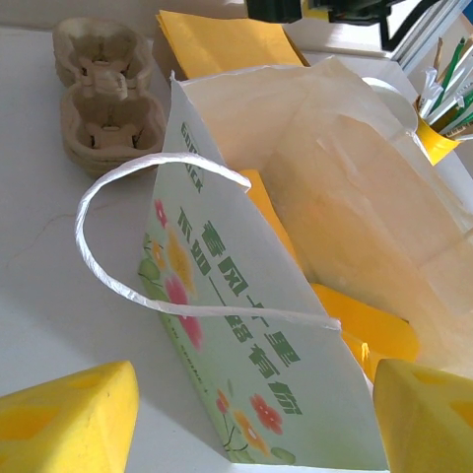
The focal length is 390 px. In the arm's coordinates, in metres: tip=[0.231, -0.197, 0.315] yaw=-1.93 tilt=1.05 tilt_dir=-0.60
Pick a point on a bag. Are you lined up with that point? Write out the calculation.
Bag: at (378, 231)
Where the gripper would land if it went straight down: (128, 448)
Gap right in the image: about 0.133 m
Gap up in the image: about 0.128 m
Image right, in the arm's axes = (cos(yaw), sin(yaw)) = (cos(-1.93), sin(-1.93)) = (-0.352, -0.936)
Image up, in the arm's axes = (-sin(yaw), cos(yaw)) = (0.936, -0.352)
Move = gap right * image right + gap up * image up = 0.133 * (-0.352, -0.936) + 0.128 * (0.936, -0.352) = (0.073, -0.170) m
Target = tip + move = (0.231, -0.197) + (0.073, -0.170) = (0.304, -0.367) m
Distance to move = sqrt(0.073^2 + (-0.170)^2) = 0.185 m
Lined up (within 0.02 m)? 0.185 >= 0.02, so no
